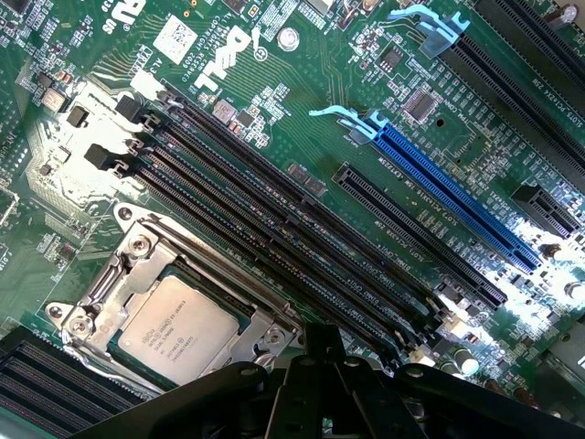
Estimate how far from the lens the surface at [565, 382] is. About 16 cm.
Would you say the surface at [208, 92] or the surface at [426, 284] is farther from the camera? The surface at [426, 284] is farther.
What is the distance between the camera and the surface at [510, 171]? The surface at [510, 171] sits about 15 cm away.
